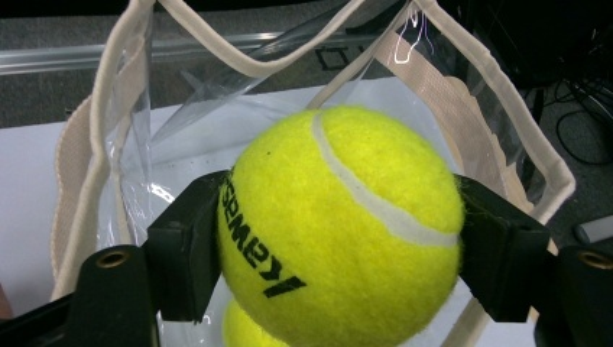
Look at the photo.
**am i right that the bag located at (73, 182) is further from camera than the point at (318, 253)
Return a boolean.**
true

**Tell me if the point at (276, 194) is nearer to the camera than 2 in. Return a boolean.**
false

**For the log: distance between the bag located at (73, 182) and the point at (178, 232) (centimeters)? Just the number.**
10.7

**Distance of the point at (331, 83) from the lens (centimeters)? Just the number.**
28.6

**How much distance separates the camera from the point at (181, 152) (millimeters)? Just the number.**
318

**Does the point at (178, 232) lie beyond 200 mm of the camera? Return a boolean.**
false

